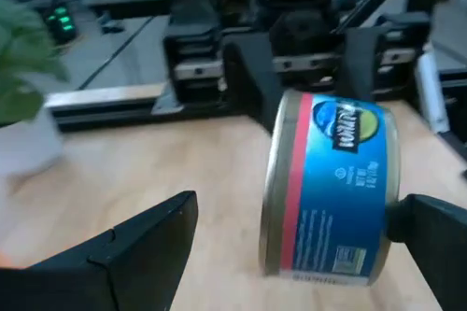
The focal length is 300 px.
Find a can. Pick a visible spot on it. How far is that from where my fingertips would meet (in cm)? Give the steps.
Where the fingertips would meet: at (295, 198), depth: about 11.0 cm
Can: at (332, 180), depth: about 9.9 cm
Forward = object depth - fingertip depth = 9.9 - 11.0 = -1.1 cm
Right of the fingertips: about 1.1 cm
Down from the fingertips: about -0.8 cm
Distance = sqrt(forward^2 + right^2 + down^2) = sqrt((-1.1)^2 + 1.1^2 + (-0.8)^2) = 1.7 cm
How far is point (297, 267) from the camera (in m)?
0.107
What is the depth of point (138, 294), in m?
0.068
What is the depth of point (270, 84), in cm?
16.4
